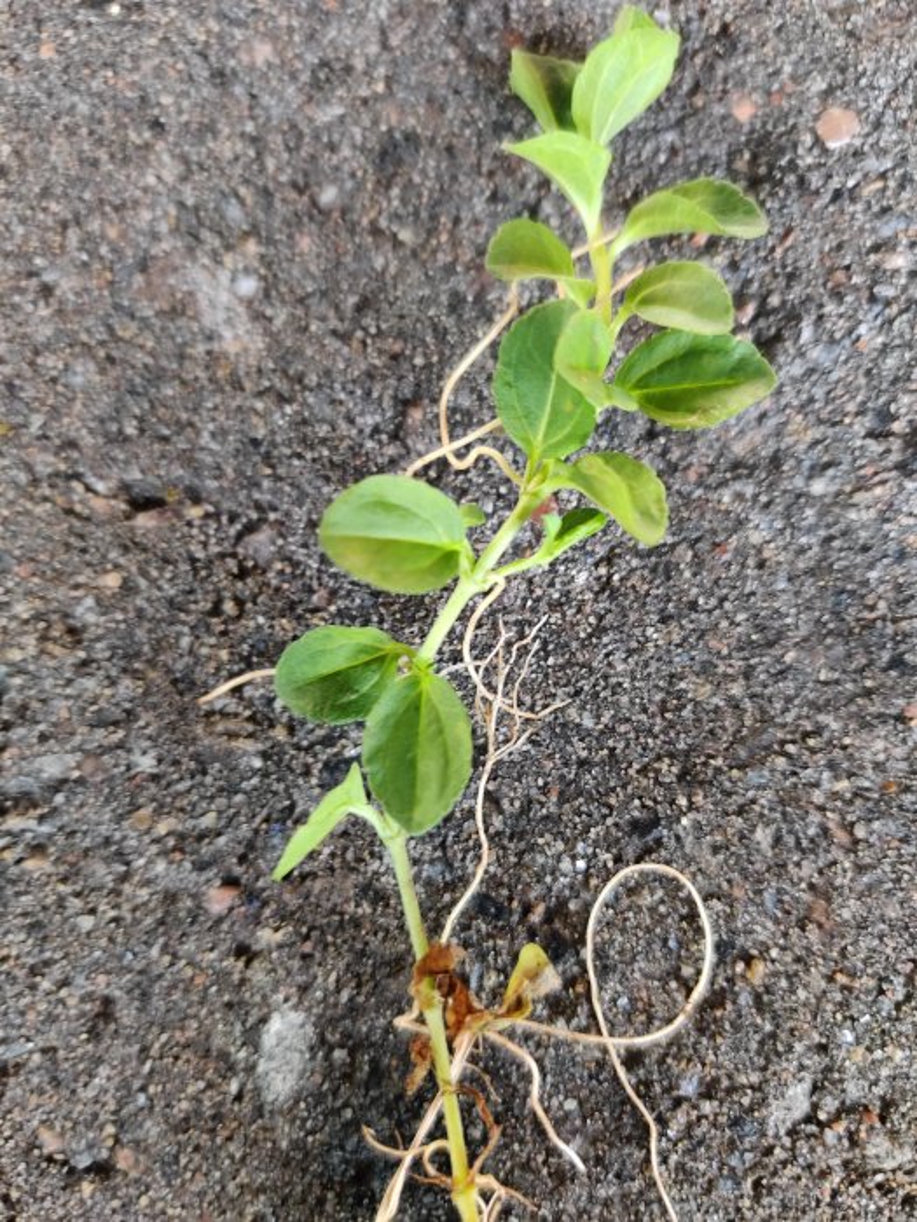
### width of the green leaf near <418, 749>? (Unit: cm)
1.5 cm.

### What's the young leaf near <694, 377>'s width? (Unit: cm)
1.3 cm.

### The brown withered leaf near <444, 985> — how wide is it in reality? (Unit: cm)
0.8 cm.

### how long is the young leaf near <694, 377> actually, not in the image
(Unit: cm)
2.3 cm.

### I'd like the distance from the camera to the main stem near <407, 875>. (Unit: cm)
22.9 cm.

### wondering how long the green leaf near <418, 749> is
(Unit: cm)
2.3 cm.

### How far does the young leaf near <694, 377> lie from the point of view of this shot? (Unit: cm)
20.7 cm.

